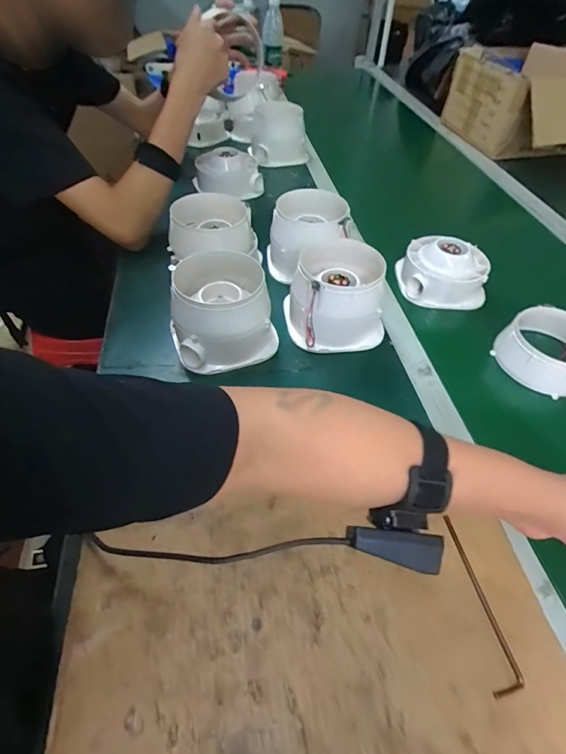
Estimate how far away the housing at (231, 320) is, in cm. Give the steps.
Opposite edges: (222, 251), (222, 373)
True size: about 15.9 cm
Size in pixels = 373 - 251 = 122 px
Focal length: about 390 px
Distance = focal length * true size / size in pixels = 390 * 15.9 / 122 = 50.8 cm
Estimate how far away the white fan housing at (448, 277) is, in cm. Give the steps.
Opposite edges: (394, 269), (491, 269)
True size: about 15.7 cm
Size in pixels = 491 - 394 = 97 px
Distance = focal length * true size / size in pixels = 390 * 15.7 / 97 = 63.1 cm
